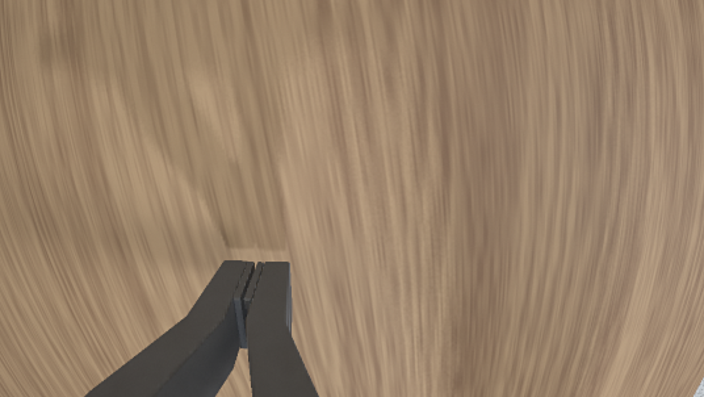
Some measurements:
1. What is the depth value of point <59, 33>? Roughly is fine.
10 centimetres
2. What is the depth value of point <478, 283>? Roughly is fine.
13 centimetres
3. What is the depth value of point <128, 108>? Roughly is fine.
11 centimetres
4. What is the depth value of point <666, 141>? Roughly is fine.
12 centimetres
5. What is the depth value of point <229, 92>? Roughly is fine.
11 centimetres
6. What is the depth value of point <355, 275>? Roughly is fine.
13 centimetres
